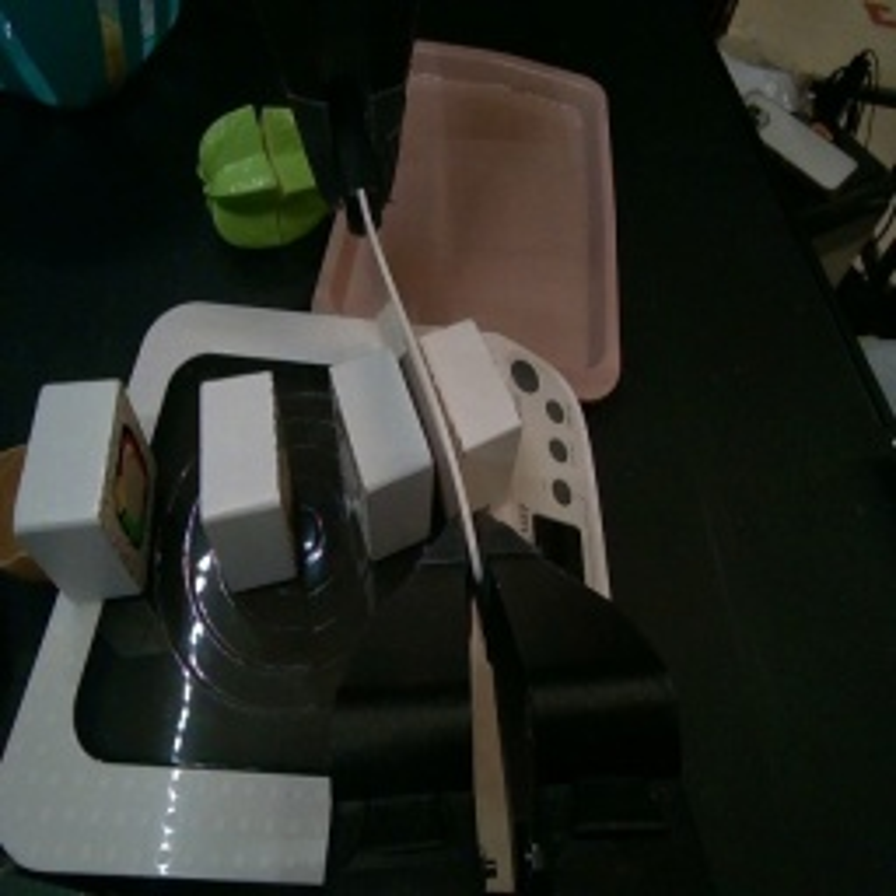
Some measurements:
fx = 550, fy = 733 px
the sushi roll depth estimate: 14.9 centimeters.
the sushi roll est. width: 2.2 centimeters.
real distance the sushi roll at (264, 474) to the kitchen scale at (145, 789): 7.3 centimeters.
